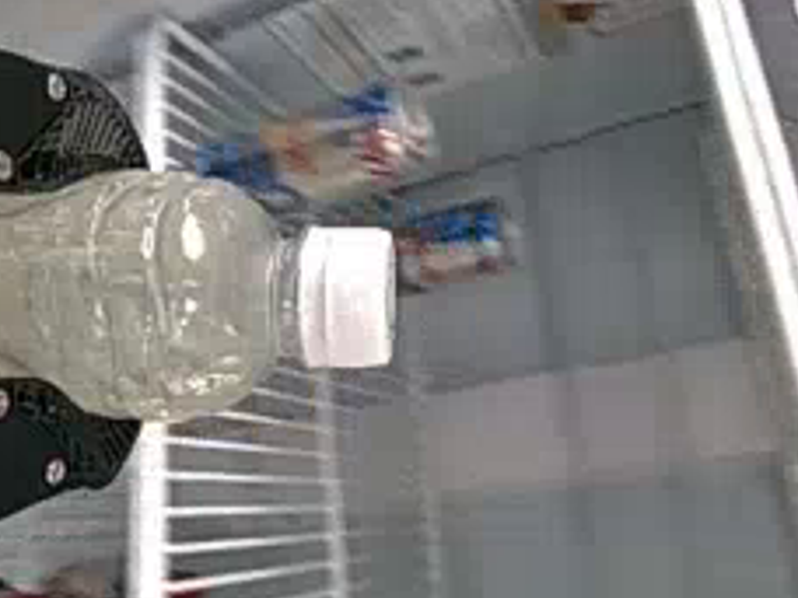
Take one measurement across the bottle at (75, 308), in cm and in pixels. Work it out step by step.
True span ≈ 4.1 cm
Opposite edges: (75, 187), (75, 400)
Apparent span = 400 − 187 = 213 px
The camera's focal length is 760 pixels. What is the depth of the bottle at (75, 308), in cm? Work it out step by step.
Depth = focal length × true span / apparent span = 760 × 4.1 / 213 = 14.6 cm
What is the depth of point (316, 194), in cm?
39.4
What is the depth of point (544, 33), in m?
0.500
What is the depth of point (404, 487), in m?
0.645
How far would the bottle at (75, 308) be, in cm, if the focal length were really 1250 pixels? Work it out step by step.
Depth = focal length × true span / apparent span = 1250 × 4.1 / 213 = 24.1 cm
